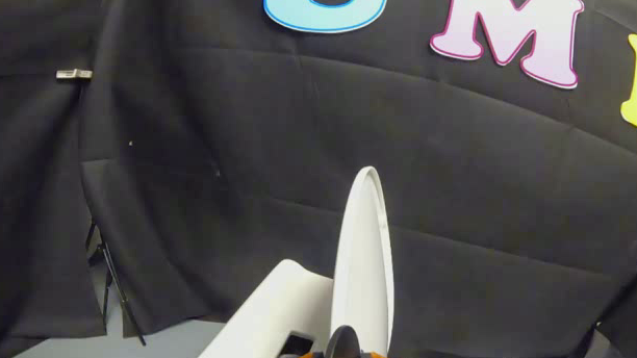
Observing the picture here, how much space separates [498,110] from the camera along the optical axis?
2.312 feet

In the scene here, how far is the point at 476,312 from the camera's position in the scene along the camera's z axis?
900mm

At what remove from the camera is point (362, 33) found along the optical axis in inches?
28.59

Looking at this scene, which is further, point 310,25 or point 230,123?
point 230,123

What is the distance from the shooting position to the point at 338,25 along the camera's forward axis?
729mm

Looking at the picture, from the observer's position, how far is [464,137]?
2.459 ft

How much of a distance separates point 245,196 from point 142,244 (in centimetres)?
52.6

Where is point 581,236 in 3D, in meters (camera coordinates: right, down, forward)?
(0.751, 0.169, 0.729)

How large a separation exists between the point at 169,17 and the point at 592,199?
1.335m

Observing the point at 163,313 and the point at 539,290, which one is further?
the point at 163,313

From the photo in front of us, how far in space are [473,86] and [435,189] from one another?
12.29 inches

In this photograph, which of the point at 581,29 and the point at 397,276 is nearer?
the point at 581,29

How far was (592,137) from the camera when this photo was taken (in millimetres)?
644

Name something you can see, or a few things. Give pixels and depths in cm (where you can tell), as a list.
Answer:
- white toilet lid (363, 259)
- white tank (248, 348): 36.8 cm
- thin dark stand (113, 281)

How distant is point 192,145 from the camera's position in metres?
0.936

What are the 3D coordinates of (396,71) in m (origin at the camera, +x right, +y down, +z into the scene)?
(0.176, -0.295, 0.740)

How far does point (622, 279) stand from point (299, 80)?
1246 millimetres

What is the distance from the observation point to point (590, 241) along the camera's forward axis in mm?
724
